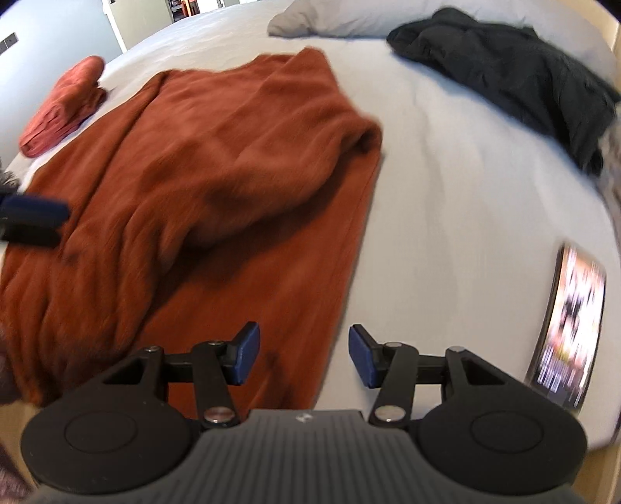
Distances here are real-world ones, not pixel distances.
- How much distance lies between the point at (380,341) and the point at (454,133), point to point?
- Around 27.1 centimeters.
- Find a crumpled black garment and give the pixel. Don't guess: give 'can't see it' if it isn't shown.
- (516,70)
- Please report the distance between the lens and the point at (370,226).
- Around 24.3 centimeters.
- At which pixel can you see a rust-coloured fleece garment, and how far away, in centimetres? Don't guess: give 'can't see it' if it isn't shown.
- (217,175), 18.4 centimeters
